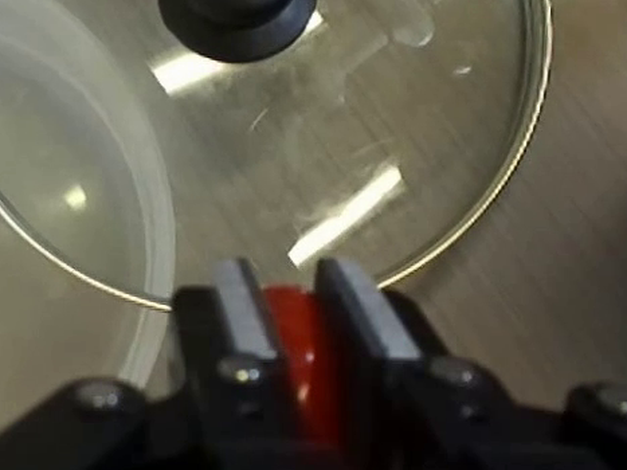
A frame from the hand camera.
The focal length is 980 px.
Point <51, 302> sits 45.8 cm from the camera.
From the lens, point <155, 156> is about 39.3 cm away.
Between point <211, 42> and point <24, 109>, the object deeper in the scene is point <24, 109>.
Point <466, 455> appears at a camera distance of 11.4 cm.
